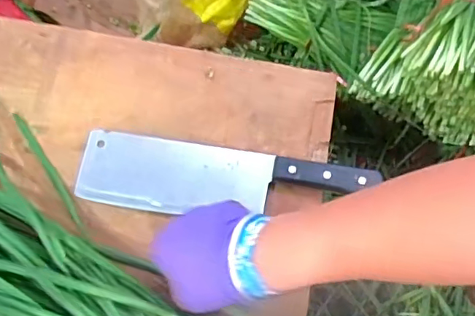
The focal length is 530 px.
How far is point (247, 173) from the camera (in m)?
0.475
